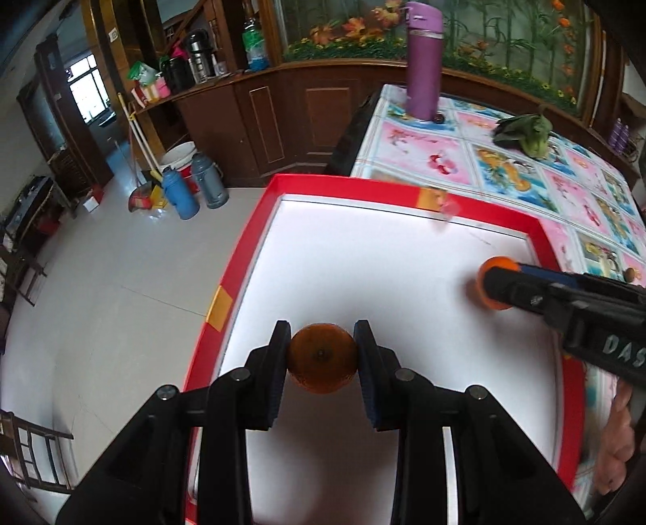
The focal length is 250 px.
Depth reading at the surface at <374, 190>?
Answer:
about 19.3cm
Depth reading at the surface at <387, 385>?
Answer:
about 7.3cm
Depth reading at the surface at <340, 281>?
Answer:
about 16.7cm
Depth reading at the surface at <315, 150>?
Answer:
about 133.2cm
